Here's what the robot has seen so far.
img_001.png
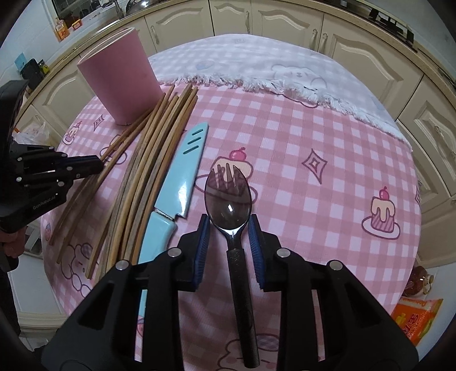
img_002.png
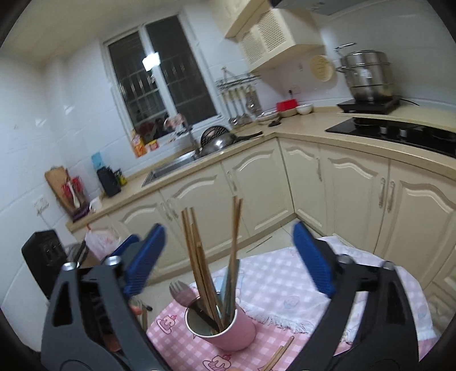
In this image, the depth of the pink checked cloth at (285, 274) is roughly 31.5 centimeters.
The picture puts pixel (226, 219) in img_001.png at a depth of 11.7 centimeters.
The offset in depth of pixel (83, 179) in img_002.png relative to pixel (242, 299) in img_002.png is 84.8 centimeters.
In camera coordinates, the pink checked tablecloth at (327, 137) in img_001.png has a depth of 15.9 centimeters.
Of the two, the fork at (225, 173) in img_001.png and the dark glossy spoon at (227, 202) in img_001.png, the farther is the fork.
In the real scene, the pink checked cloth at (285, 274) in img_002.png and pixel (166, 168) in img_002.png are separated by 126.2 centimeters, point to point.
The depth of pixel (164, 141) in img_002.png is 157.1 centimeters.
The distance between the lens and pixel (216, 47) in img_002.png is 139.6 centimeters.
